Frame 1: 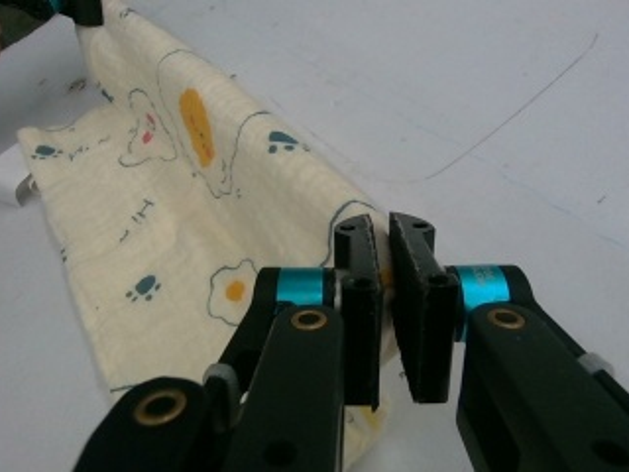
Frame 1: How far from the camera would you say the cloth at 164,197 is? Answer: 0.230 metres
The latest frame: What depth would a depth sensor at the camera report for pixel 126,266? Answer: 0.210 metres
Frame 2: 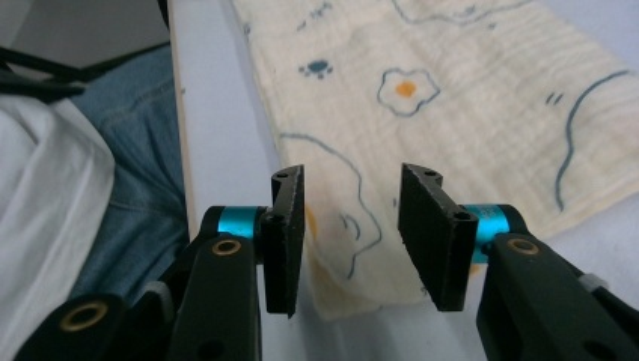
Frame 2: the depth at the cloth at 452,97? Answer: 0.149 metres
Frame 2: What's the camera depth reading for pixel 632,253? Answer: 0.102 metres
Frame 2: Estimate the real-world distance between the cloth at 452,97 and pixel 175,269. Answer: 0.135 metres
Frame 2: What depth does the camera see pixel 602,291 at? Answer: 0.058 metres
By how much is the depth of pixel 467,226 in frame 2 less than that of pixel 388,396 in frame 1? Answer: 0.068 metres
